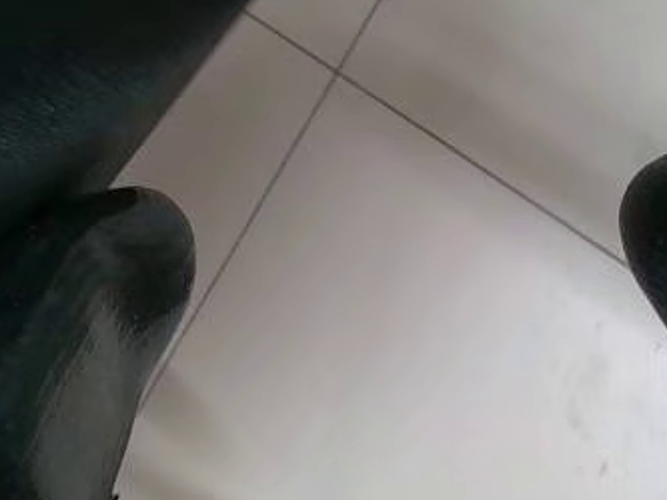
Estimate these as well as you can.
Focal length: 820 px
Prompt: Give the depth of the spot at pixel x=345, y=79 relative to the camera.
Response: 30.0in

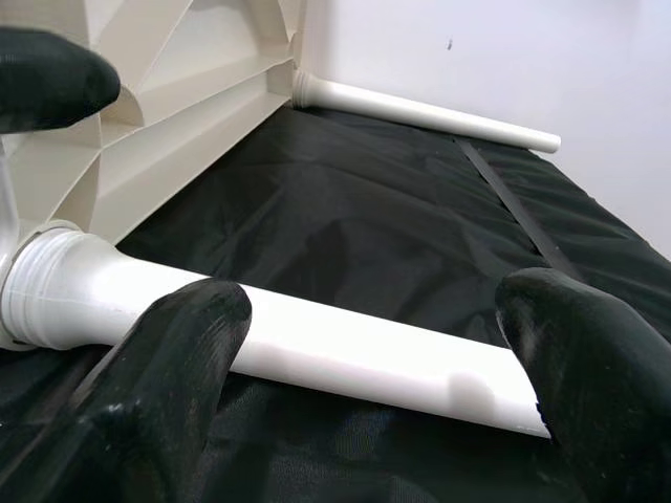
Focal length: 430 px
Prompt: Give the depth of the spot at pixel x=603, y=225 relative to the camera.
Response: 14.5in

